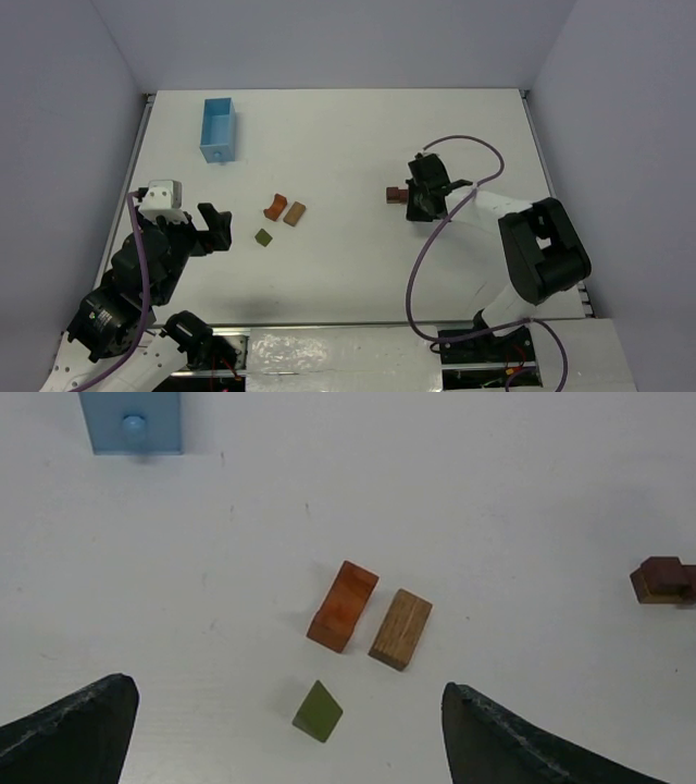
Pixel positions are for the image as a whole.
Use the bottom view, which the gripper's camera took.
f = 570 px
What distance is the tan-brown rectangle near (399, 627) from the camera at, in m? Answer in a sentence. Looking through the camera, the tan-brown rectangle near (399, 627) is about 0.433 m away.
What distance is the orange-red arch near (342, 607) from the camera at, in m? Answer in a sentence. Looking through the camera, the orange-red arch near (342, 607) is about 0.431 m away.
Can you confirm the orange-red arch near (342, 607) lies to the right of the end effector? Yes or no? Yes.
Horizontal alignment with the tan-brown rectangle near (399, 627) requires moving which way, left or right? Answer in a sentence. To reach the tan-brown rectangle near (399, 627), the hand has to go right.
